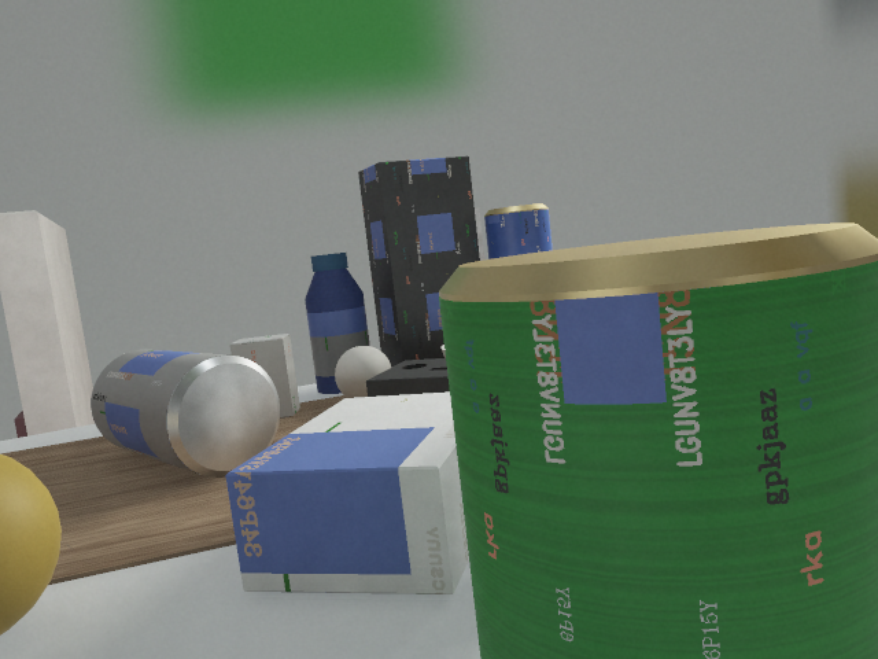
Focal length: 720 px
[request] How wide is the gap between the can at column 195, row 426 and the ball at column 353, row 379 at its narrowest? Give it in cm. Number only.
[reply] 9.3
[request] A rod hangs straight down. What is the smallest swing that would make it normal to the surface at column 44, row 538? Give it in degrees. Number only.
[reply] 90
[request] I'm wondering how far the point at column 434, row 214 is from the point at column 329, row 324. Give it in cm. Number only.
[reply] 12.4
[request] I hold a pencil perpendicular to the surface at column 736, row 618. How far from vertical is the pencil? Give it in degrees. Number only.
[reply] 90
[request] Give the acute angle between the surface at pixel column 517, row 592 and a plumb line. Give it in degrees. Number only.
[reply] 0
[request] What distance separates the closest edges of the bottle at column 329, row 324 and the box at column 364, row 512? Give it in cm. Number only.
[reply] 24.7
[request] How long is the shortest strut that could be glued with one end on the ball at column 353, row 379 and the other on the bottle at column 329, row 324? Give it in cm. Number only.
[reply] 3.8
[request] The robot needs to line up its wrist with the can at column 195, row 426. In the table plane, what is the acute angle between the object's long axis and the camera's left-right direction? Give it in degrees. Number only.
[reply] 46
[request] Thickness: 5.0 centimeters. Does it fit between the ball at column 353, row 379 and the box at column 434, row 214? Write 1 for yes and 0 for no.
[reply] 0
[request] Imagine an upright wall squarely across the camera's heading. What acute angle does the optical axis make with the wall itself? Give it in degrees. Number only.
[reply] 83
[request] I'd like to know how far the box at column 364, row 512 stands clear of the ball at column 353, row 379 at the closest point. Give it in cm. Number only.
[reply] 16.8
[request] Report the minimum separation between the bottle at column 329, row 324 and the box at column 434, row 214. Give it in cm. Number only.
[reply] 1.0
